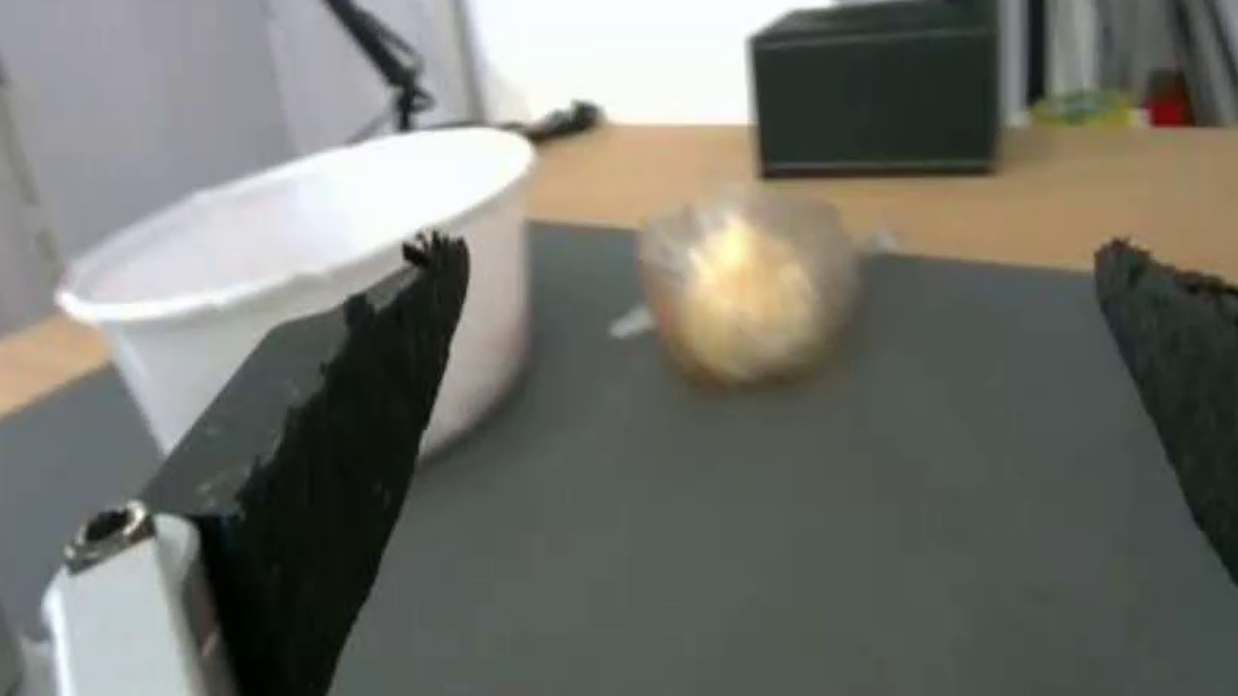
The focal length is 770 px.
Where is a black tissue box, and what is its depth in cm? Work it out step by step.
Position in the image: (881, 87)
Endpoints: (753, 90), (998, 82)
Size in pixels = sqrt((998 - 753)**2 + (90 - 82)**2) = 245 px
Real size ~ 19.8 cm
Distance from the camera = focal length * real size / size in pixels = 770 * 19.8 / 245 = 62.2 cm
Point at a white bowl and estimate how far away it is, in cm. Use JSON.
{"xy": [241, 229], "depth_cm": 48.6}
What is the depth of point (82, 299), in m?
0.36
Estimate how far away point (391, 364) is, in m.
0.10
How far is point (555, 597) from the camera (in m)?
0.31
